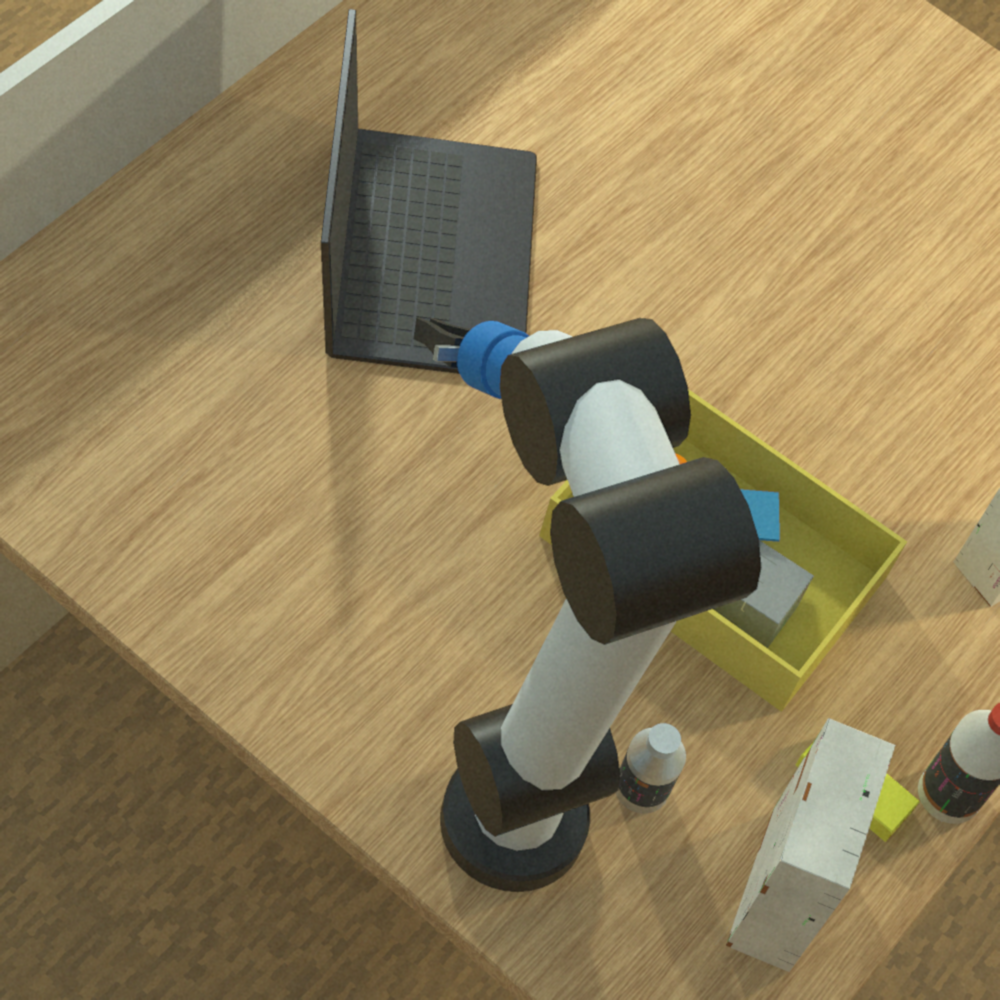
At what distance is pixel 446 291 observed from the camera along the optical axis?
2.44 meters

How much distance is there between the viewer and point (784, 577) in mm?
2243

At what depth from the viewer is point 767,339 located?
247.6 cm

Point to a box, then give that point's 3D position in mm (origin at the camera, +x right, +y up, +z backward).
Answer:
[811,845], at (265, -294, -1944)

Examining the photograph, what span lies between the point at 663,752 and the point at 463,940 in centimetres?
25.0

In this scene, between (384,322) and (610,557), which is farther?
(384,322)

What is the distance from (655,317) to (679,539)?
927 millimetres

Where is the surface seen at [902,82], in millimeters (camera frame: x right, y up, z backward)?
(475, 493, -2697)

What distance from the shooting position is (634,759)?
2.11 m

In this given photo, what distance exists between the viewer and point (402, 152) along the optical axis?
2.52m

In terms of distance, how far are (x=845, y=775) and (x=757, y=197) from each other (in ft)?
2.72

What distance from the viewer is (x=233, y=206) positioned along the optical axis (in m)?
2.47

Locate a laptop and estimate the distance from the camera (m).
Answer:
(419,235), 2.467 m

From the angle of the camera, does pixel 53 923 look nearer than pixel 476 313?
No

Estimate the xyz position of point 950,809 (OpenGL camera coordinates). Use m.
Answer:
(0.430, -0.296, -2.183)

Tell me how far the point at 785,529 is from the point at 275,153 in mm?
699

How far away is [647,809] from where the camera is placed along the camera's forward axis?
7.088ft

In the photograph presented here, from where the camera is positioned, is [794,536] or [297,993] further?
[297,993]

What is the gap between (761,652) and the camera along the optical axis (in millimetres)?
2194
